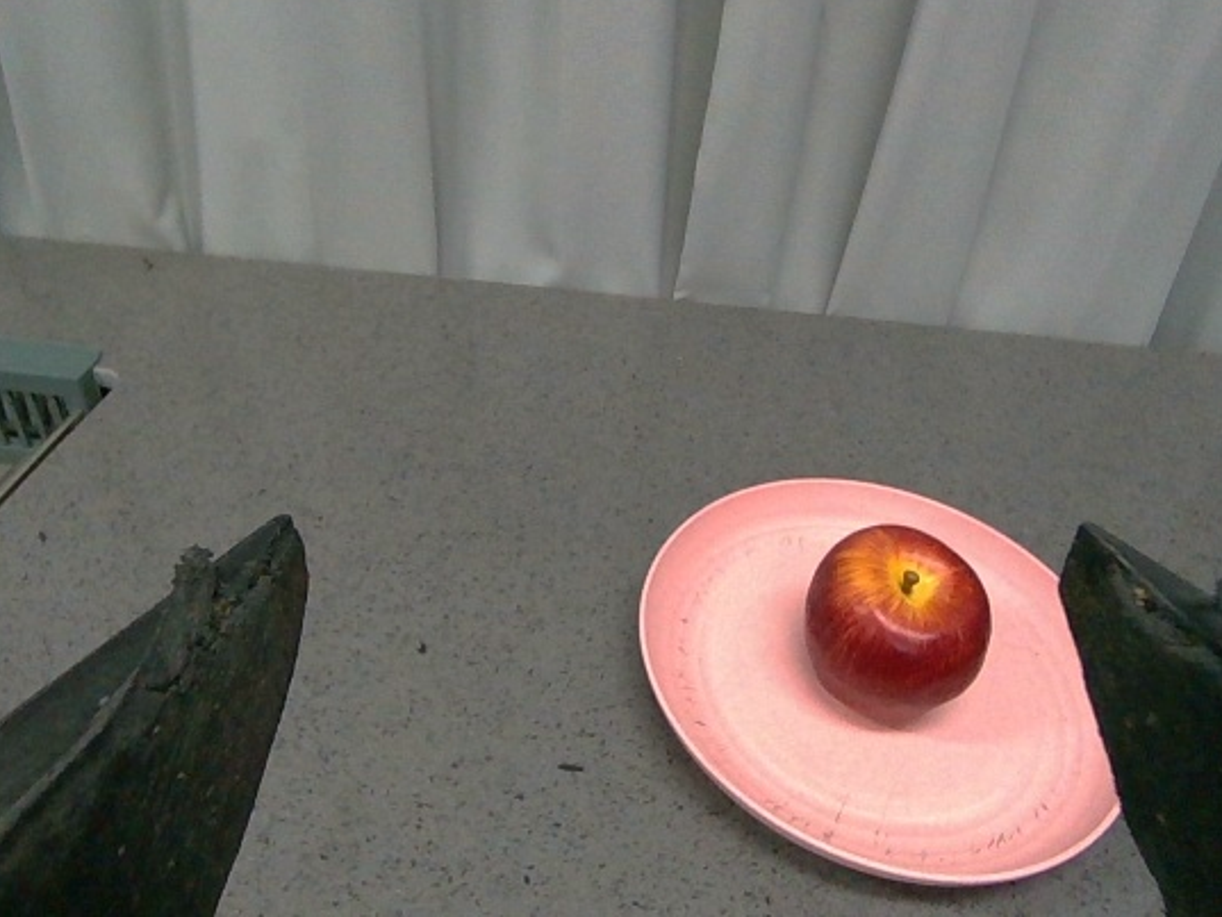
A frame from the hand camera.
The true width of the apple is 8 cm.
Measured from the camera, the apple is 38 cm away.
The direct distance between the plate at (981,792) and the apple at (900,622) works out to 8 cm.
